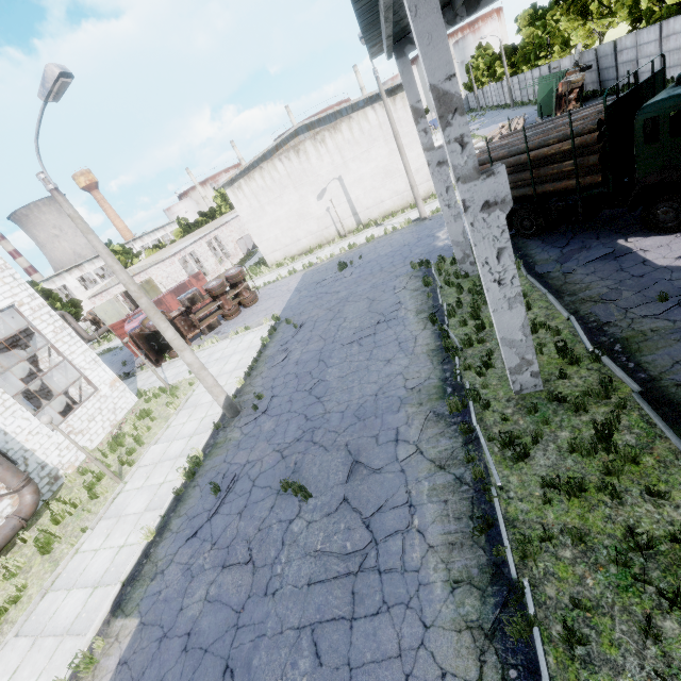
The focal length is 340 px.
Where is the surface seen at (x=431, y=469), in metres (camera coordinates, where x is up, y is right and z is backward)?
(-2.74, 1.93, -7.23)

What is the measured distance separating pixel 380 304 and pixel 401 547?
34.1 feet

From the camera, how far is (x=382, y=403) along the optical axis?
963cm

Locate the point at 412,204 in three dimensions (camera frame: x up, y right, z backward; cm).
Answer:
(1070, 567, -2686)

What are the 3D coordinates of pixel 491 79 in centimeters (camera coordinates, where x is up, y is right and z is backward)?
(5509, 3175, -7181)

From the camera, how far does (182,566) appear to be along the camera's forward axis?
8.03 m

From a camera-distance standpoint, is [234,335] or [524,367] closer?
[524,367]

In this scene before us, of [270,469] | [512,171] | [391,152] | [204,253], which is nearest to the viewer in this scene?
[270,469]

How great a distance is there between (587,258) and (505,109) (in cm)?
5864

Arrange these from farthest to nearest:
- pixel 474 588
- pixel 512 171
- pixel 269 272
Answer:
pixel 269 272, pixel 512 171, pixel 474 588

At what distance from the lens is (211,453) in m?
11.4

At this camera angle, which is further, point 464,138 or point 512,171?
point 512,171

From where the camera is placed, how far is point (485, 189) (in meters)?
5.67

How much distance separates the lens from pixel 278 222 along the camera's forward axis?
30016 millimetres

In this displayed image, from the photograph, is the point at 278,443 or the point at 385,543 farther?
the point at 278,443

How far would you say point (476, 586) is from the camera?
5.23m

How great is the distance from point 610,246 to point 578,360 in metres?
5.96

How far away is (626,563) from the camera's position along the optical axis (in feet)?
15.1

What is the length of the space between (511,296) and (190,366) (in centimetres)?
985

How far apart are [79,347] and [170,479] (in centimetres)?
1016

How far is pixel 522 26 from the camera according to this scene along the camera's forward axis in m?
48.5

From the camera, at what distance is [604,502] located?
5.39 m

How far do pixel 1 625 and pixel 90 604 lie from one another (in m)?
3.28
